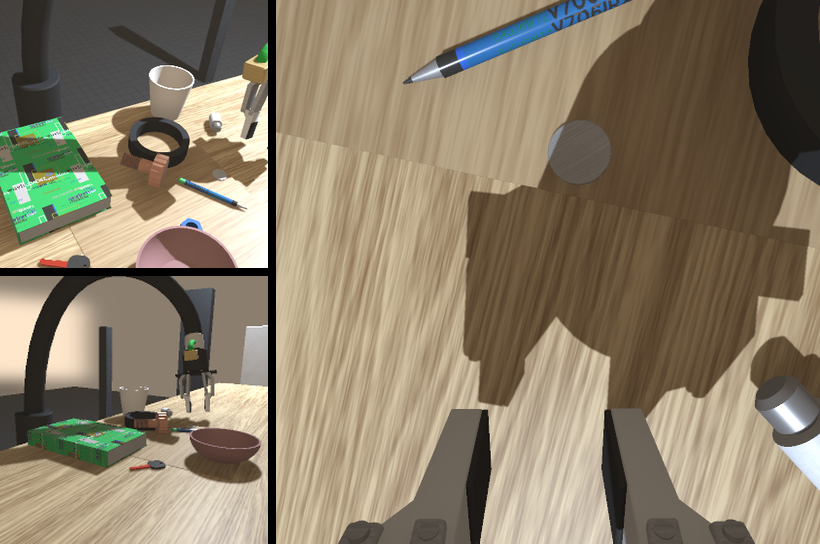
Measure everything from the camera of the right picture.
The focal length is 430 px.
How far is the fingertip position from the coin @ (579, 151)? 9.8 cm
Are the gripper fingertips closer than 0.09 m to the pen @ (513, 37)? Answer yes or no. No
